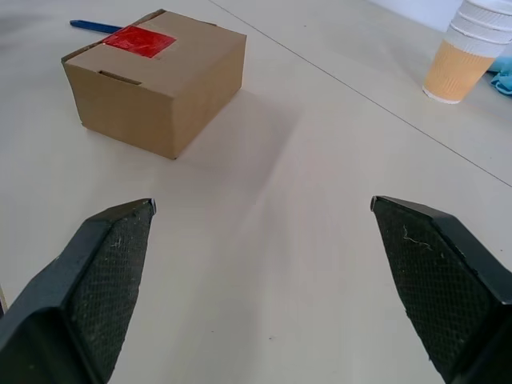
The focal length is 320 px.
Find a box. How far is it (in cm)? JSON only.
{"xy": [150, 84], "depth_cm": 21.2}
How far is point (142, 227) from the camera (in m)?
0.093
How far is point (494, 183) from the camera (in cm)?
29.1
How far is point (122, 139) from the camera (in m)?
0.249
